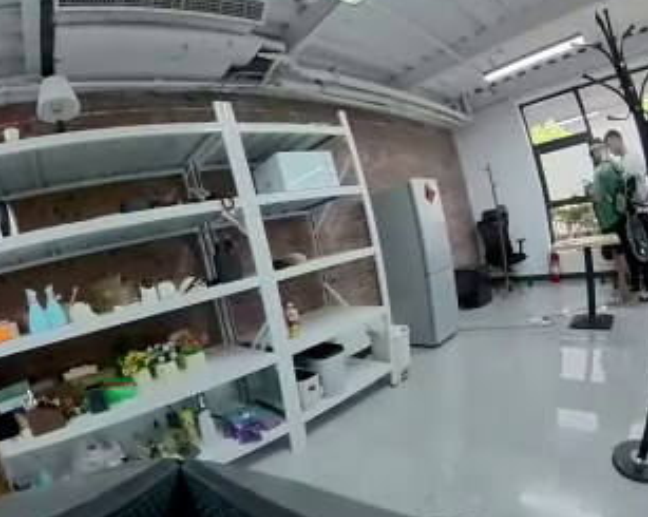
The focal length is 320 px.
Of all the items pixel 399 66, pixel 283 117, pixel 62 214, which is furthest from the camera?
pixel 399 66

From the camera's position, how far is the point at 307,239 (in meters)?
2.693

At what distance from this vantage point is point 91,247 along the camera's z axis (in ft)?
4.918

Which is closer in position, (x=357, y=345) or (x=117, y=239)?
(x=117, y=239)

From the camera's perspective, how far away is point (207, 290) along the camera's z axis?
4.518 ft

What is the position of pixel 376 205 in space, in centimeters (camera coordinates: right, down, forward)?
(49.0, -48.3, 315.5)

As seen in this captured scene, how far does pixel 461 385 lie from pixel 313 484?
4.304 ft

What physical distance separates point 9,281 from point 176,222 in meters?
1.031

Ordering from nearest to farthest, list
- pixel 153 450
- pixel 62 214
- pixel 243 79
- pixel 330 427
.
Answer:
1. pixel 153 450
2. pixel 62 214
3. pixel 330 427
4. pixel 243 79

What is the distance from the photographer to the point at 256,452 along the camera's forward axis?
5.218 ft

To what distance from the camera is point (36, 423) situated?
74.6 cm

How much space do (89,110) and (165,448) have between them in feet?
7.141

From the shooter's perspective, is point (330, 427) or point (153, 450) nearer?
point (153, 450)

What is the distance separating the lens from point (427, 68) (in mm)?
3665

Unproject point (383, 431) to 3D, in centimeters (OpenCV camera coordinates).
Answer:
(39.2, 94.8, 174.2)

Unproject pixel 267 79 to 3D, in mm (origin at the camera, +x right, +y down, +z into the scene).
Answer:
(-348, -1406, 2419)

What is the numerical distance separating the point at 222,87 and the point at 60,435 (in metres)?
2.496

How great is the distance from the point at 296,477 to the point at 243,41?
8.460 ft

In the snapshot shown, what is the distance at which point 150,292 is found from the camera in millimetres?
1283

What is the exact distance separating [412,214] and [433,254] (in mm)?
401

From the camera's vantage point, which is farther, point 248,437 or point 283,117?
point 283,117

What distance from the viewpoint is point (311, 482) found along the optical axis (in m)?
1.331

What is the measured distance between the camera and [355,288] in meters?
3.122
